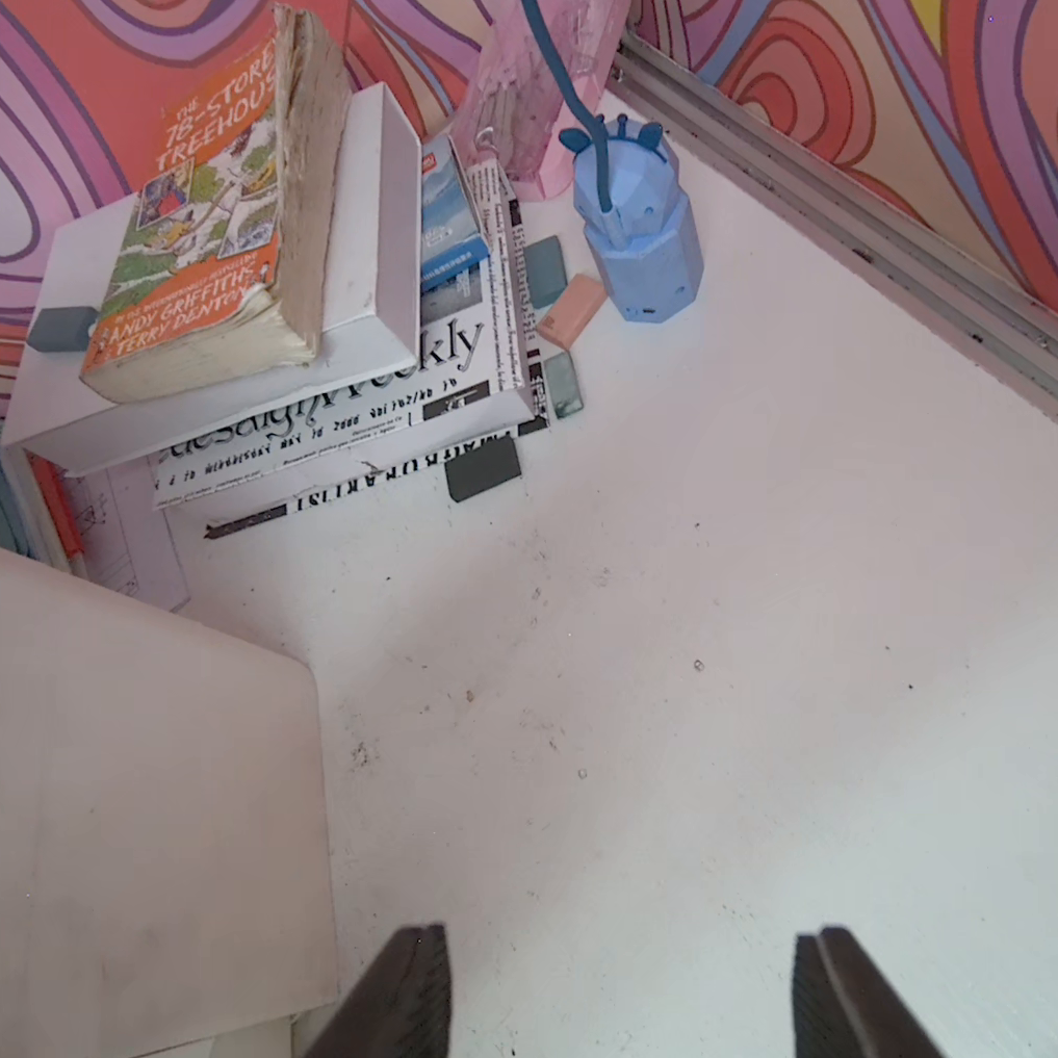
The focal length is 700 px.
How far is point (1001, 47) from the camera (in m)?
0.33
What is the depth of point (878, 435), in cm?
37.0
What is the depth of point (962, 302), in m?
0.40
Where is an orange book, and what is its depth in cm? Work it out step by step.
Position in the image: (220, 271)
Opposite edges: (190, 388), (305, 11)
Apparent size = sqrt((305 - 190)^2 + (388 - 11)^2) = 394 px
Real size ≈ 21.5 cm
Depth = focal length * real size / apparent size = 700 * 21.5 / 394 = 38.2 cm
